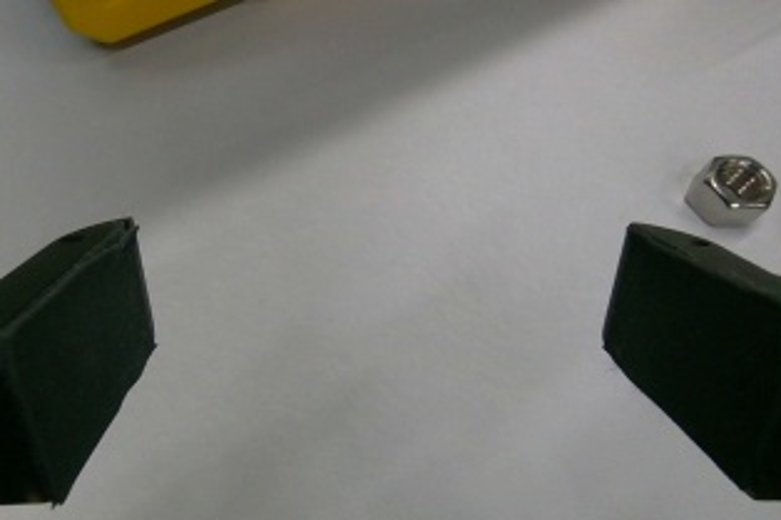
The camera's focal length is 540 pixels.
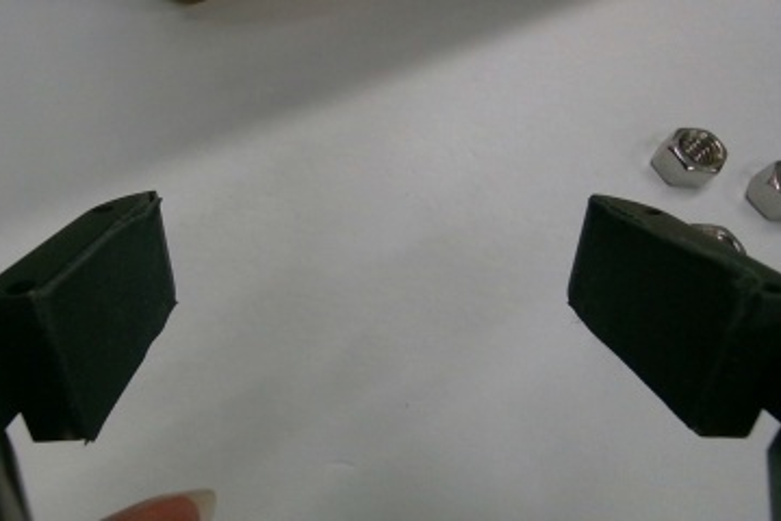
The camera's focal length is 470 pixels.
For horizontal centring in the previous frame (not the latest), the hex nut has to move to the left.
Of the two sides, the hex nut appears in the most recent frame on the right.
